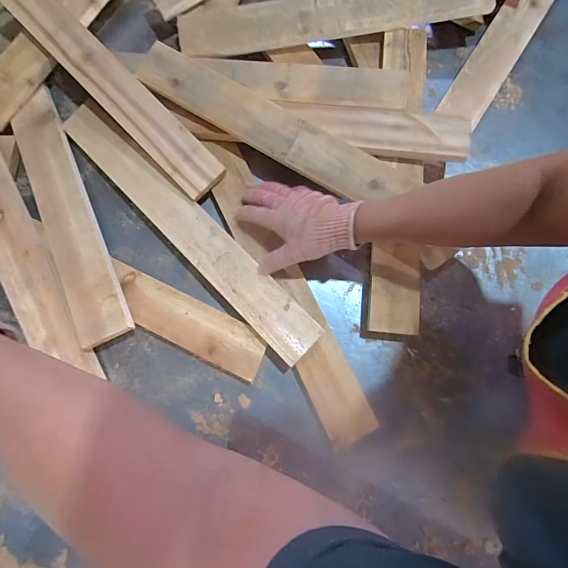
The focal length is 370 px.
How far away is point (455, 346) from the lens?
55.5 centimetres

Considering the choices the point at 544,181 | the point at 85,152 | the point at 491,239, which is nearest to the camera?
the point at 544,181

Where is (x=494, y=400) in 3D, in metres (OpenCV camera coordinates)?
(0.292, 0.160, 0.535)

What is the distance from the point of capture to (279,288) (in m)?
0.53

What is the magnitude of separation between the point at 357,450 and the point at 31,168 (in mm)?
653

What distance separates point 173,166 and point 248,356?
30.4cm

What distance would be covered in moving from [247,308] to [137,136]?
31.7 cm

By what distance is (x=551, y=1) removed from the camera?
24.34 inches

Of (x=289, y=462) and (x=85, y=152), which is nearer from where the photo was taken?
(x=289, y=462)

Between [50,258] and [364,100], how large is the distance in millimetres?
526

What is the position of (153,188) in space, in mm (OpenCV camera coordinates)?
(-203, -148, 558)

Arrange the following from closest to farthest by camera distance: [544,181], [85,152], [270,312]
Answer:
1. [544,181]
2. [270,312]
3. [85,152]

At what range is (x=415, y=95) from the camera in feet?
1.82

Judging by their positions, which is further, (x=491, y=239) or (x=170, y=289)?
(x=170, y=289)

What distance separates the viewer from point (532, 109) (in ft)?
2.06

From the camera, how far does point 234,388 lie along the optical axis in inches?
21.19

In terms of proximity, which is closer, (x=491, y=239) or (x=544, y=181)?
(x=544, y=181)

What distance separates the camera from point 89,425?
22.5 centimetres

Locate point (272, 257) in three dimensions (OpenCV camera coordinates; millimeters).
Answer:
(-16, -37, 499)

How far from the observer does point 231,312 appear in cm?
54.2

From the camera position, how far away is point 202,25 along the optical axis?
58.8cm

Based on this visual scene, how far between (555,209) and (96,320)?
55.0cm

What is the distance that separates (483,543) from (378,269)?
38.1 cm
